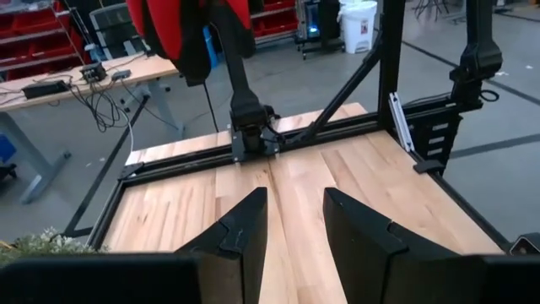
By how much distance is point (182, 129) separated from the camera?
283.4 centimetres

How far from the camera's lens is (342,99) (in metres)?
0.687

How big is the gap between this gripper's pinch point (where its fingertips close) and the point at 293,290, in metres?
0.387

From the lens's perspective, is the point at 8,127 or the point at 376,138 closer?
the point at 376,138

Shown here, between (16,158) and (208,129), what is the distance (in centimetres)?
207.3

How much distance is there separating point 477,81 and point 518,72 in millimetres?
2808

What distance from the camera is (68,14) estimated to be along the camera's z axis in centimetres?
399.0

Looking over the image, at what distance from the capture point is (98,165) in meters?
2.563

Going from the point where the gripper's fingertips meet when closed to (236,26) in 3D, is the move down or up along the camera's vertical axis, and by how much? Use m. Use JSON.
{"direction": "up", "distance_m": 0.112}

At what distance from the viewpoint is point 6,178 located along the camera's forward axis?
8.543 feet

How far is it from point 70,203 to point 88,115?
1.879 meters

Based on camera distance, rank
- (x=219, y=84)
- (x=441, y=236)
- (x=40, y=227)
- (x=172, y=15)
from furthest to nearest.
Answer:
(x=219, y=84), (x=40, y=227), (x=441, y=236), (x=172, y=15)

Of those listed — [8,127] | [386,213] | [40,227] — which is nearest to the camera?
[386,213]

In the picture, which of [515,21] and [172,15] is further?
[515,21]

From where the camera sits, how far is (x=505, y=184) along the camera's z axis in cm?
159.9

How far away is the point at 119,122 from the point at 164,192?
302.1 centimetres

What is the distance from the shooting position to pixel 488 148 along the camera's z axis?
1.872 m

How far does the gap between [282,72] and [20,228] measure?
3.131 meters

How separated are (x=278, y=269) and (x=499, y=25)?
5095mm

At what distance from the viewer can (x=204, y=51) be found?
21.8cm

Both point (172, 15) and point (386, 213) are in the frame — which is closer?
point (172, 15)

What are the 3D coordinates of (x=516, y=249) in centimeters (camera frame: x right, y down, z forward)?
(36.7, 14.2, 40.6)

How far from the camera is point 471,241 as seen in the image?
457mm

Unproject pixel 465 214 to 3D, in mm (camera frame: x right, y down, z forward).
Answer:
(356, 111, 499)

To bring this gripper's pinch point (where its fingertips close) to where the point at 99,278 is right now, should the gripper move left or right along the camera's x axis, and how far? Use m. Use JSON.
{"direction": "left", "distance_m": 0.033}

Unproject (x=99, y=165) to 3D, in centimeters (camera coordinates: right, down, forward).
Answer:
(-162.6, 10.6, 254.6)

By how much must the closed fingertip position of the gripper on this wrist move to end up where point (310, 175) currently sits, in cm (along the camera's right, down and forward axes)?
(8.1, 3.0, 55.0)
